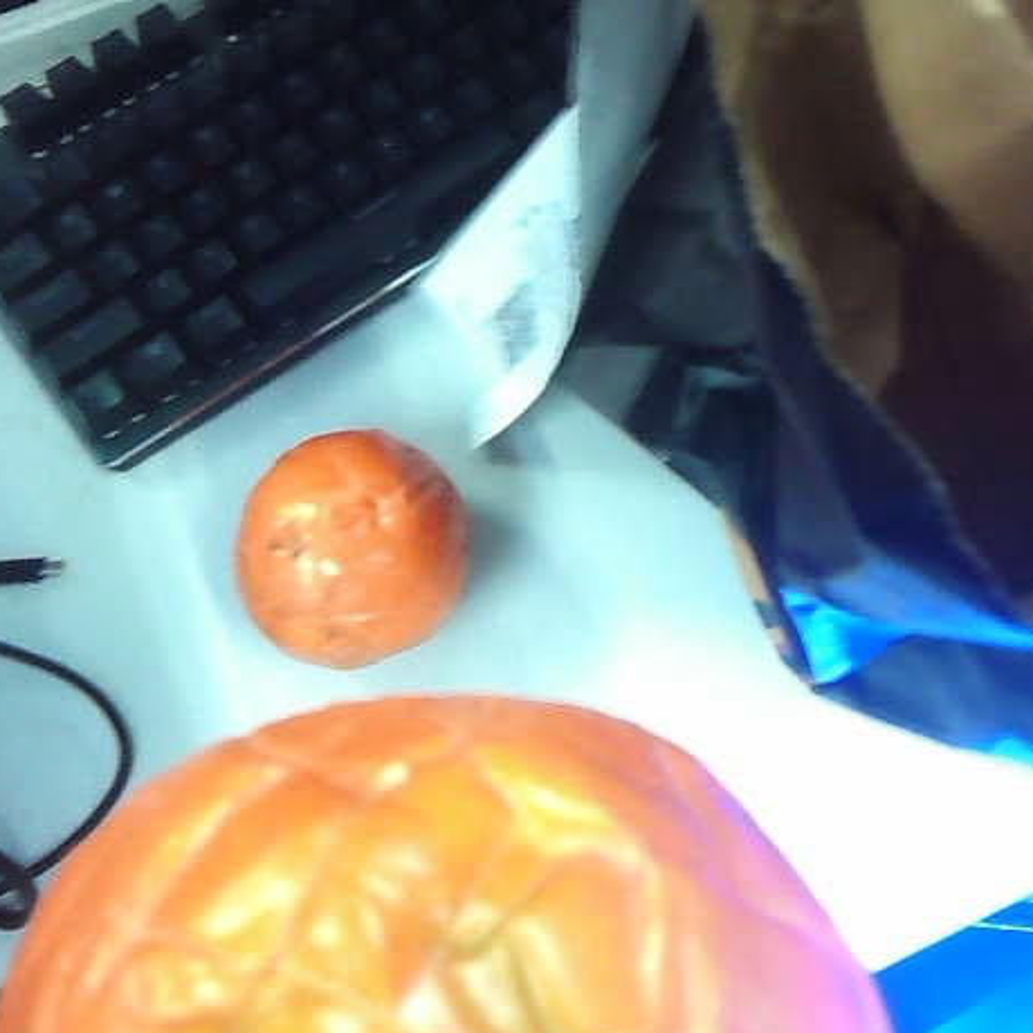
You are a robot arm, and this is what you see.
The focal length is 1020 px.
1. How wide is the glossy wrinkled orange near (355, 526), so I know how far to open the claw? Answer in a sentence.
It measures about 2.8 inches.
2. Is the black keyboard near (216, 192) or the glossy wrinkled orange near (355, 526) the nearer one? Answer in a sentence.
The closer one is the glossy wrinkled orange.
